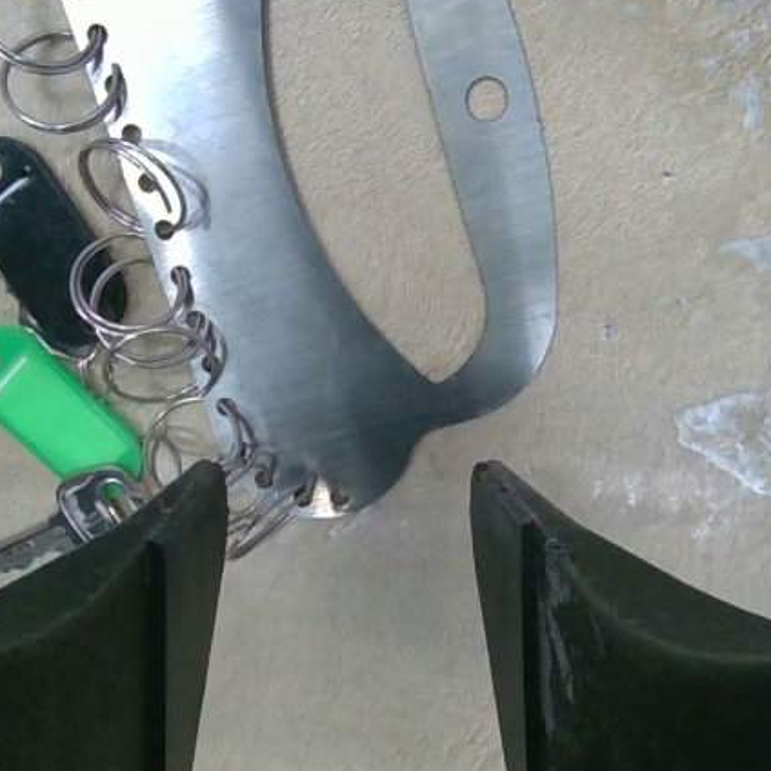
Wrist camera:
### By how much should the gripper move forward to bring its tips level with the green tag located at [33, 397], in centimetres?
2.8 centimetres from the fingertips.

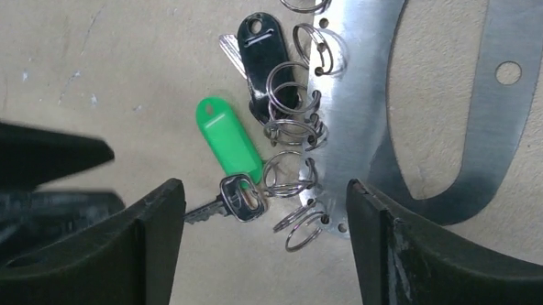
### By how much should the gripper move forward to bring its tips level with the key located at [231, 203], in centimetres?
2.1 centimetres from the fingertips.

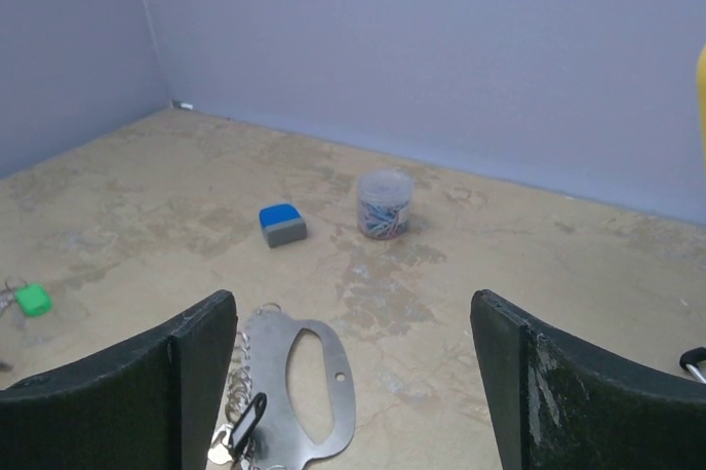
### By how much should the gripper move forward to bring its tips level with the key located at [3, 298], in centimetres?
14.7 centimetres from the fingertips.

